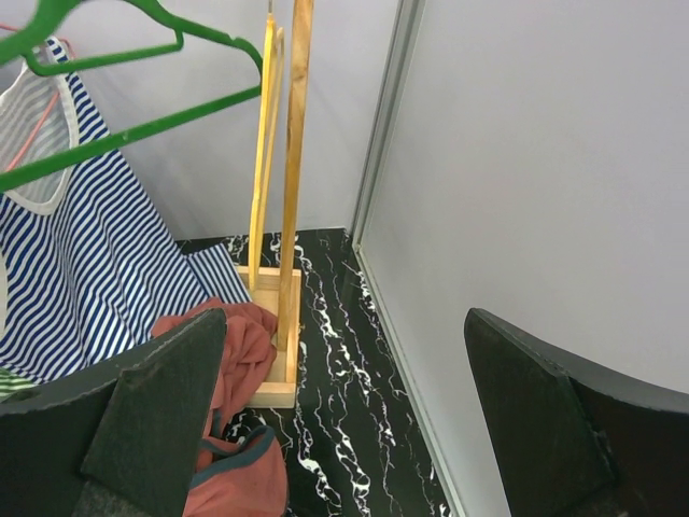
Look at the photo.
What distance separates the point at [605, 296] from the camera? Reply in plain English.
The range from the camera to the point at [605, 296] is 35.8 centimeters.
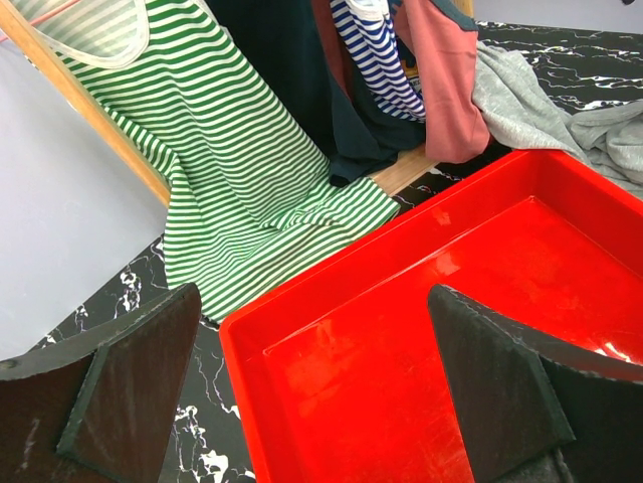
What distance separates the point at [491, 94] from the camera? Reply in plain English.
The range from the camera to the point at [491, 94] is 47.2 centimeters.
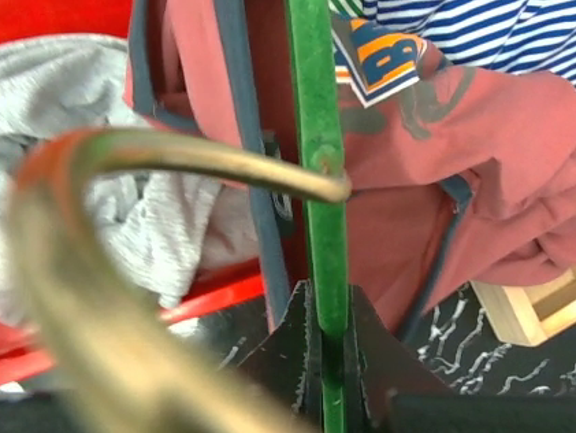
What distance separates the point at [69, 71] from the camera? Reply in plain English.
The range from the camera to the point at [69, 71] is 36.5 centimeters.
